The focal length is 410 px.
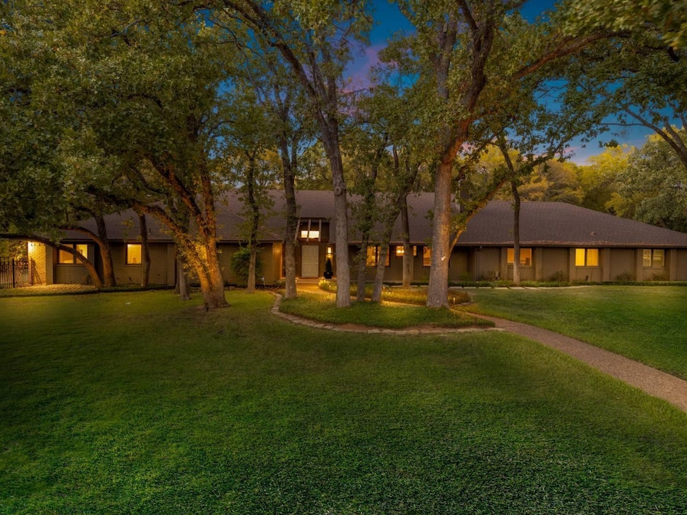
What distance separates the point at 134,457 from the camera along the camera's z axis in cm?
424

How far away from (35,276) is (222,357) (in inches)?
813

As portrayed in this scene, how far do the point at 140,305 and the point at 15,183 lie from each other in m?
9.13

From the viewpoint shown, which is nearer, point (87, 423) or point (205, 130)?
point (87, 423)

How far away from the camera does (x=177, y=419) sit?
5.18 meters

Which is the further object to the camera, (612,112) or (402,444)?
(612,112)

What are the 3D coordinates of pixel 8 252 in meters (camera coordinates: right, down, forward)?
(-17.43, -0.28, 21.81)

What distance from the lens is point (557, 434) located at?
468cm

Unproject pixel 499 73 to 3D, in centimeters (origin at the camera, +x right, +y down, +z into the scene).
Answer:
(439, -518, 1151)

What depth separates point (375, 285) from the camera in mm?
14461

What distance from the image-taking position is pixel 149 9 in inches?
410

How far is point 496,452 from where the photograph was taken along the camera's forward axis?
168 inches

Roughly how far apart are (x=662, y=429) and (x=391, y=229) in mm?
9814

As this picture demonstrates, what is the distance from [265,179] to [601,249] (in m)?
20.1

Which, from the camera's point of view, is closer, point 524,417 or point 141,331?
point 524,417

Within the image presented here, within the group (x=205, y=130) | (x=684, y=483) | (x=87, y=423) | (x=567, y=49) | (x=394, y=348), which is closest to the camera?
(x=684, y=483)

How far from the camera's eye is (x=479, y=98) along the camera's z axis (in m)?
12.4

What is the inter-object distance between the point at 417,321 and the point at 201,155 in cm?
813

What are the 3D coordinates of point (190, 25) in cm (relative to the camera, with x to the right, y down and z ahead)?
(-463, -704, 1264)

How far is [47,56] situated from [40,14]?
3.05 meters

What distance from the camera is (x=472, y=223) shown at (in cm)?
2583

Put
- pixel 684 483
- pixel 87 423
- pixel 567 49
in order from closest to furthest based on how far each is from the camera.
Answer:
pixel 684 483 < pixel 87 423 < pixel 567 49

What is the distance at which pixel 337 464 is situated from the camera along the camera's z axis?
4.03 m
